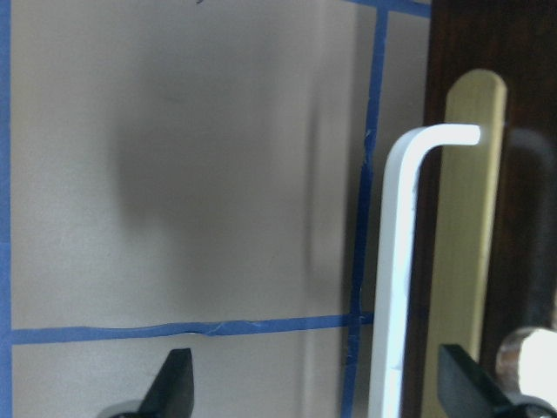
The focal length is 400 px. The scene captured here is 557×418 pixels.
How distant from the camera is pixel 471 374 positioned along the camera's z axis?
0.399 feet

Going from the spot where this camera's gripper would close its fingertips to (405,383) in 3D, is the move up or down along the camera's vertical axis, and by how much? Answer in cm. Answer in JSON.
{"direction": "down", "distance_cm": 3.3}

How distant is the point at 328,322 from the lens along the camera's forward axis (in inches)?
12.53

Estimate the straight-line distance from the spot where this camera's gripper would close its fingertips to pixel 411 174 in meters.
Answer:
0.09

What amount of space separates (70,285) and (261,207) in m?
0.14

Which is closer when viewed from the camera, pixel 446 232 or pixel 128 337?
pixel 446 232

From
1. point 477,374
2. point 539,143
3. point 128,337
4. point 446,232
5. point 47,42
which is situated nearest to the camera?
point 477,374

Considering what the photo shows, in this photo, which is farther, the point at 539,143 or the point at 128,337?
the point at 128,337

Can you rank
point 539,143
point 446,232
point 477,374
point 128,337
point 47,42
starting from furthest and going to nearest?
1. point 128,337
2. point 47,42
3. point 446,232
4. point 539,143
5. point 477,374

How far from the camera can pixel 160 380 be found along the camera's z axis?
12.2 cm

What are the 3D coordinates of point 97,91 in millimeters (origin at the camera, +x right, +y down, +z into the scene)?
(-116, -73, 251)

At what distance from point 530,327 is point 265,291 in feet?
0.57

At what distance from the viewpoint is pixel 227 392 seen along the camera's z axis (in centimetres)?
30.0

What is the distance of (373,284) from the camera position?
0.33 m

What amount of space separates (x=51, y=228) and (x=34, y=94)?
0.269ft

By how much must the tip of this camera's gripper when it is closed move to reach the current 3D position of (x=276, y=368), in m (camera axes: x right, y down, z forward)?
(-0.016, 0.065, 0.149)

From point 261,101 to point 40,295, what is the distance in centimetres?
19.3

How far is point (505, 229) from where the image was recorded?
179mm

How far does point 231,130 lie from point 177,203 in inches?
2.46

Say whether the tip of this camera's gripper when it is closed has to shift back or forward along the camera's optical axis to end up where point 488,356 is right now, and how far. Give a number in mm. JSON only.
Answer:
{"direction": "forward", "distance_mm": 24}

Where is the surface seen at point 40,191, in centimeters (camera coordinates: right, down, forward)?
(-15.0, -1.1, 24.9)

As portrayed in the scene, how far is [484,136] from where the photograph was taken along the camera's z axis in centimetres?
18.2

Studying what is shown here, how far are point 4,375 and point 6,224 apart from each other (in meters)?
0.10

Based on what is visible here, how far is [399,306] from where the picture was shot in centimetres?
19.3

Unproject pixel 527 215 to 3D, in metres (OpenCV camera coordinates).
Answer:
(0.107, 0.003, 0.175)

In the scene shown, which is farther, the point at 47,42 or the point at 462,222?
the point at 47,42

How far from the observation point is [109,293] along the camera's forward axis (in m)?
0.27
